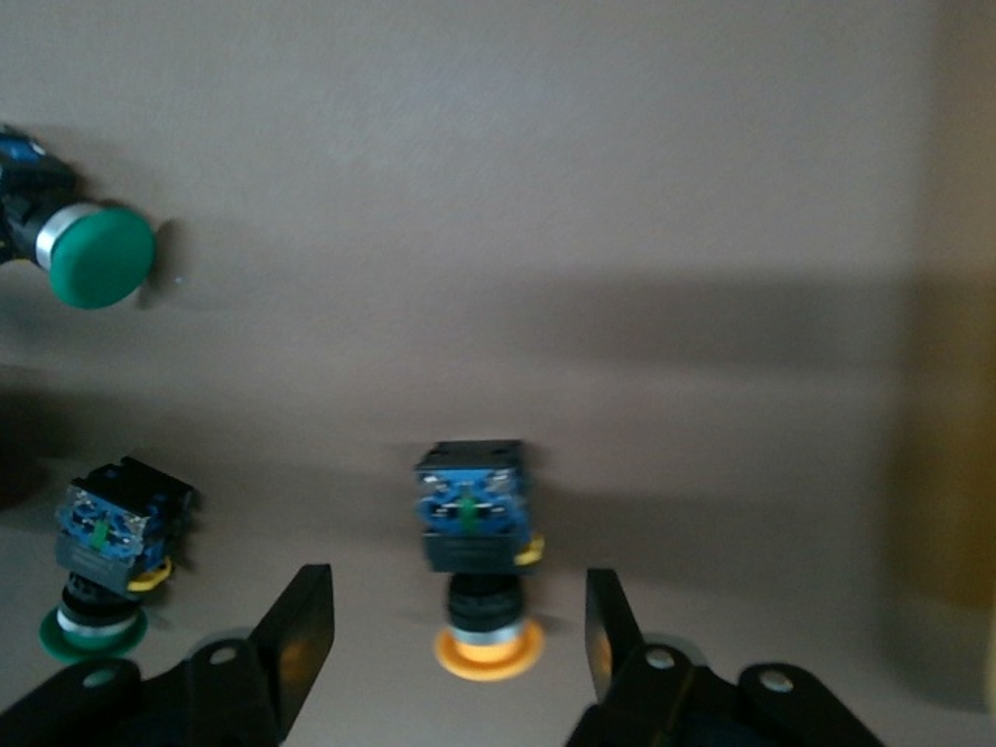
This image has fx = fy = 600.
Is 20 mm more than the distance from the fingertips to the yellow button near (473,539)? Reply YES or NO.
Answer: NO
